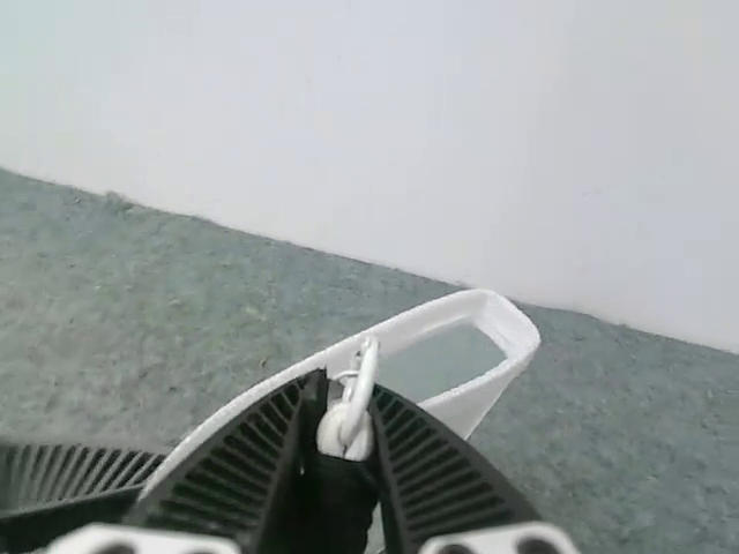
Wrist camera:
I'd like the distance from the camera to the pale wall near (348,115). Measure in centimeters.
Answer:
Estimated at 49 centimeters.
What's the z-distance of pixel (247,124) from the camera (centimeters)?
Answer:
It's roughly 52 centimeters from the lens.
Compute the depth of pixel (367,242) in camera coordinates. Measure in centimeters.
Answer:
Roughly 56 centimeters from the viewpoint.
Can you tell how far pixel (389,500) is from the camera (centimeters)?
Answer:
Roughly 9 centimeters.
closest to cam between pixel (353,428) and pixel (397,37)?
Answer:
Should be pixel (353,428).
Work out how far pixel (367,242) is from the pale wall near (348,115). Measure in centimeters.
Answer:
That's roughly 14 centimeters.
Report the depth value at pixel (295,105). Measure in centimeters.
Answer:
That's 49 centimeters.
